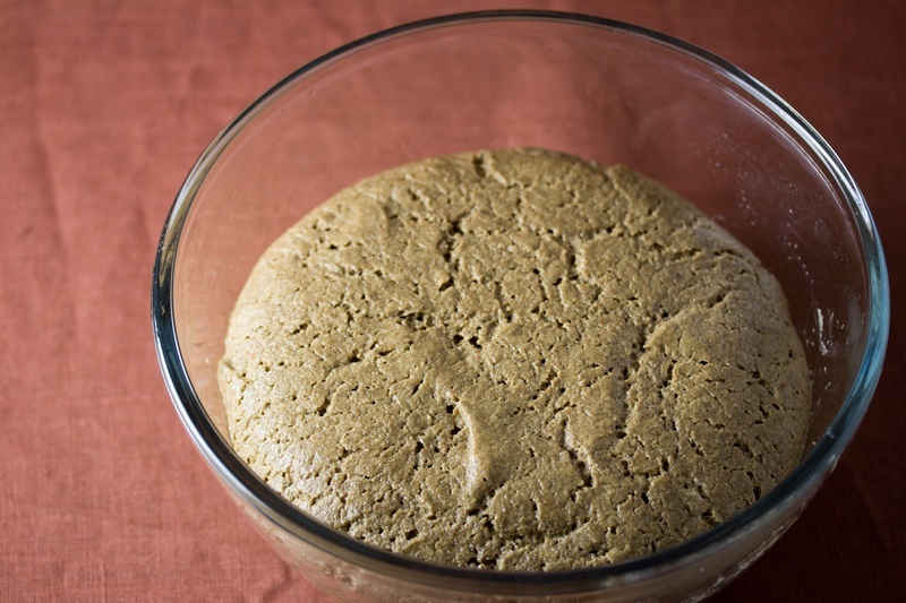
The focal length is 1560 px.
**Question:** Let's figure out how wide the rye dough at x=513, y=362 is.
[A] 20.0cm [B] 31.9cm
**Answer:** [A]

